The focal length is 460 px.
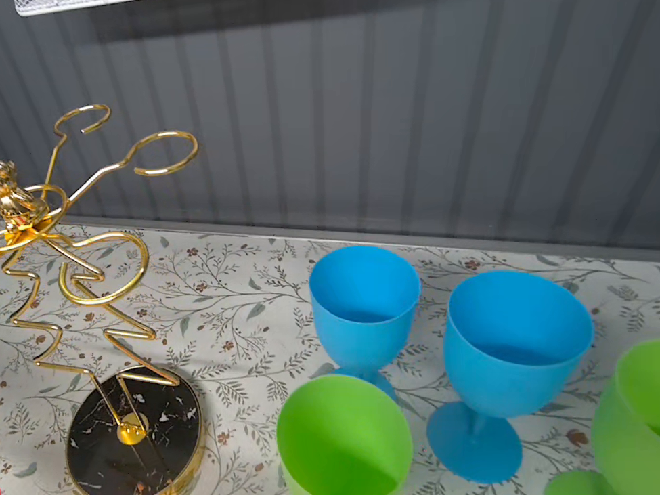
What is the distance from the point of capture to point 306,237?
688 millimetres

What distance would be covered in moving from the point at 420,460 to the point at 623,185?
0.380m

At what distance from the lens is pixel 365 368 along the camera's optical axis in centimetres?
41.1

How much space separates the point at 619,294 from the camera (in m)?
0.610

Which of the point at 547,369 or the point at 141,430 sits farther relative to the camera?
the point at 141,430

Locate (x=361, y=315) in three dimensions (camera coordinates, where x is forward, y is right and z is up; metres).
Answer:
(0.461, 0.025, -0.061)

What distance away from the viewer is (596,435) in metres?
0.362

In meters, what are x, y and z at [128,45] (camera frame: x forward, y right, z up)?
(0.567, -0.263, 0.255)

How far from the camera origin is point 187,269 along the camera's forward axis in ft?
2.121

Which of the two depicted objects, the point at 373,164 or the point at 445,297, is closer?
the point at 445,297

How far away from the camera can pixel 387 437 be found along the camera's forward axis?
1.102ft

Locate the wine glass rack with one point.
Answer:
[132, 442]

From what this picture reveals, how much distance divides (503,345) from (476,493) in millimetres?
126

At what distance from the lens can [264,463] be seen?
450mm

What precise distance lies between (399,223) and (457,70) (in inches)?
8.15

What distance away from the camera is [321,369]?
530 millimetres

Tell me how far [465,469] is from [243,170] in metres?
0.440

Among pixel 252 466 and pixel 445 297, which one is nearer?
pixel 252 466
